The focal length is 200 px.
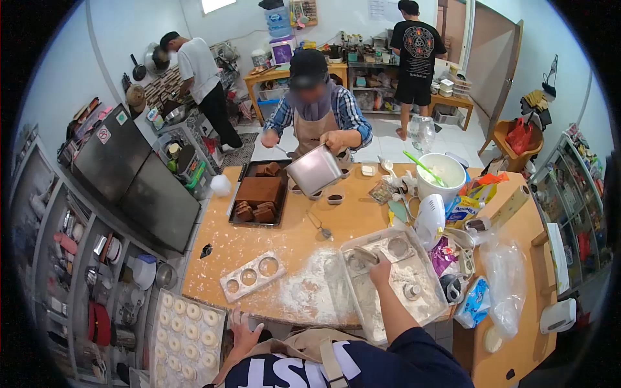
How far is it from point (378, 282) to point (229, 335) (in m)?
0.549

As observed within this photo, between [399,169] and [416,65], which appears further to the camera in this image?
[416,65]

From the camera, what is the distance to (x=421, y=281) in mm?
587

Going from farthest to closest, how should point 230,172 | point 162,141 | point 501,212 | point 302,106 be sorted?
point 162,141 > point 230,172 > point 302,106 > point 501,212

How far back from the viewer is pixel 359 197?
0.828 meters

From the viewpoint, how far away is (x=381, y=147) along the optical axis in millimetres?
1968

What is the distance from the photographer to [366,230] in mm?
743

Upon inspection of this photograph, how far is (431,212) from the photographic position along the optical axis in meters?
0.558

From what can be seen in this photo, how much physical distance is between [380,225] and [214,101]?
1937 millimetres

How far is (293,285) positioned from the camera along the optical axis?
65.1cm

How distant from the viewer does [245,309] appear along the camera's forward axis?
0.612 m

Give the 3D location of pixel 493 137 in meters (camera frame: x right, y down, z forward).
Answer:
(2.143, -0.772, 1.571)

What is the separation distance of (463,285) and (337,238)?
538 mm

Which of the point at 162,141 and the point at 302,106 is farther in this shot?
the point at 162,141

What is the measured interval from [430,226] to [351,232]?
302mm

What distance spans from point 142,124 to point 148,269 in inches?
54.09

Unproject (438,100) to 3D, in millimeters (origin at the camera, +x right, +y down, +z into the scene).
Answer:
(1492, -1227, 1839)

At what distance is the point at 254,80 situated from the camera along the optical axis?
185.7cm

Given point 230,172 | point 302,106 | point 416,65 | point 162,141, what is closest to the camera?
point 302,106

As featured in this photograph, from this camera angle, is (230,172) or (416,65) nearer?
(230,172)

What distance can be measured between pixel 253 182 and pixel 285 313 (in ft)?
1.885

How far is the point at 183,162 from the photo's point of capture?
60.21 inches

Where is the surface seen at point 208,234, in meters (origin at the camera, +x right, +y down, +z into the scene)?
(-0.486, 0.151, 0.806)
